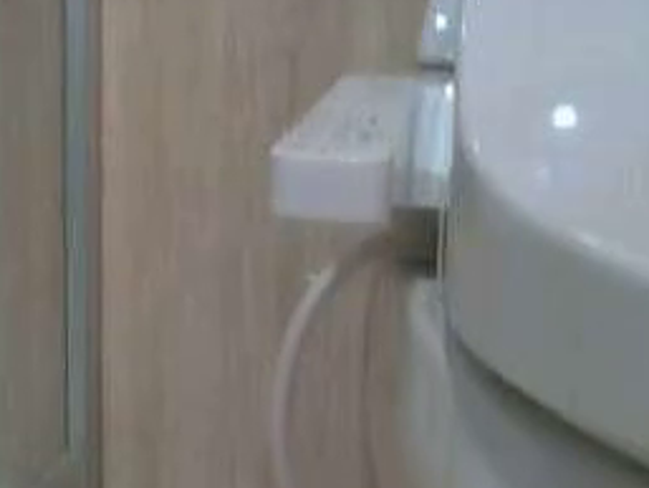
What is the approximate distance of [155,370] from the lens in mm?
956

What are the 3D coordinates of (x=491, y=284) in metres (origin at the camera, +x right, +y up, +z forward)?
(0.063, -0.013, 0.335)

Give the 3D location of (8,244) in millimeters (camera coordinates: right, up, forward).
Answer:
(-343, 2, 860)

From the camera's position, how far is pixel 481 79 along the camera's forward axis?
1.413ft

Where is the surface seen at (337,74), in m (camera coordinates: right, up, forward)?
(0.009, 0.132, 0.909)

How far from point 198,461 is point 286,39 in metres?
0.37

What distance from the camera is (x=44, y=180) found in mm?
920

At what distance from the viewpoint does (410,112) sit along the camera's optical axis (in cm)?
52.9

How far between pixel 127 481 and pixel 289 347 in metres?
0.39

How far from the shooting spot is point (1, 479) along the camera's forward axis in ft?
2.65

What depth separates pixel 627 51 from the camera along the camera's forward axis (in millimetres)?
431

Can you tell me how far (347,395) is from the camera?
3.037ft

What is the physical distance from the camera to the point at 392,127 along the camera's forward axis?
0.49m

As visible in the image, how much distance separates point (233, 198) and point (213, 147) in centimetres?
4.8

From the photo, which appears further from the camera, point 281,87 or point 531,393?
point 281,87

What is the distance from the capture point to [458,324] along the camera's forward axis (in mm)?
368

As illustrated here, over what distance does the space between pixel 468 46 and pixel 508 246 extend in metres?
0.17

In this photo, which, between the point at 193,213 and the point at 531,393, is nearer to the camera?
the point at 531,393

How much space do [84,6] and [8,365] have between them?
31.4cm
